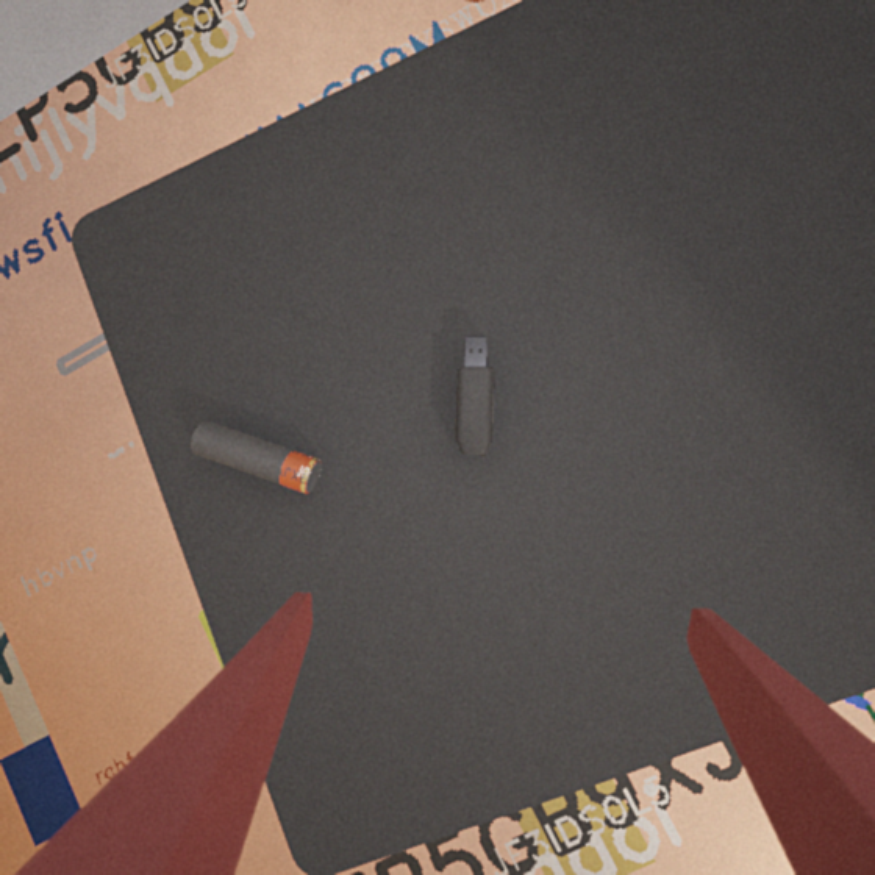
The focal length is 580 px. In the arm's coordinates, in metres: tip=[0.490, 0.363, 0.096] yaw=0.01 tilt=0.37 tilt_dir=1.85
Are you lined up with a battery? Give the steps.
Battery: at (257, 457)
Spot straight below the gripper: (505, 533)
Error right in the image ≈ -0.096 m
Error up in the image ≈ 0.027 m
Image right, in the arm's axes = (cos(yaw), sin(yaw)) = (cos(0.01), sin(0.01)) = (1.000, 0.010)
Image up, in the arm's axes = (-sin(yaw), cos(yaw)) = (-0.010, 1.000)
Move = error right × image right + error up × image up = -0.096 × (1.000, 0.010) + 0.027 × (-0.010, 1.000) = (-0.096, 0.026) m
New position = tip + move = (0.490, 0.363) + (-0.096, 0.026) = (0.394, 0.389) m
Distance to move = √((-0.096)² + 0.026²) = 0.099 m
Lined up (within 0.02 m)? 0.099 ≥ 0.02, so no
